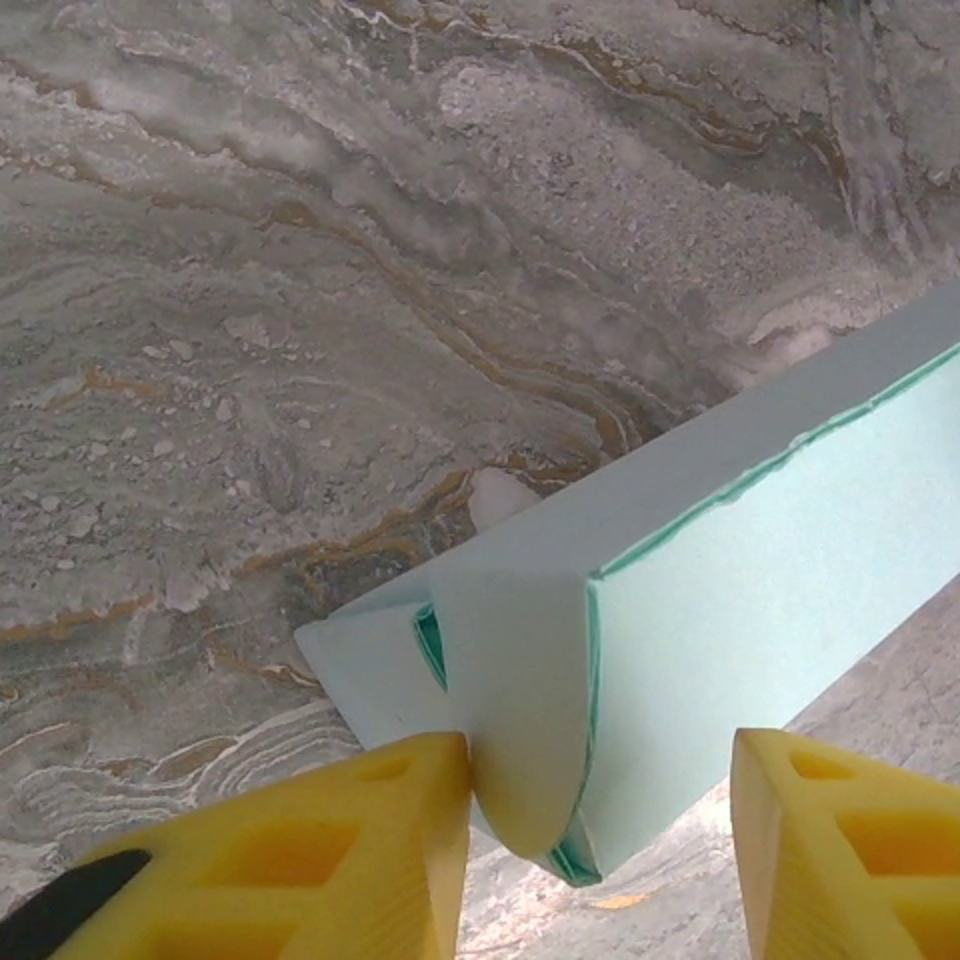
Query: Left/right offset of the box at pixel <837, 521> with respect to the end effector?
A: 0.04 meters to the right B: 0.04 meters to the left
Result: A
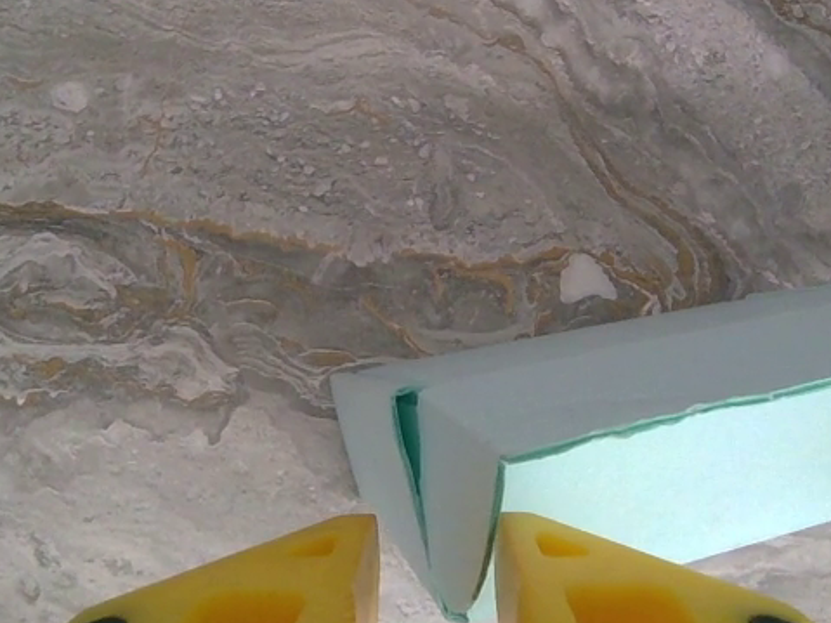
Query: Left/right offset of the box at pixel <694, 401> with respect to the end effector?
A: 0.04 meters to the left B: 0.04 meters to the right
Result: B
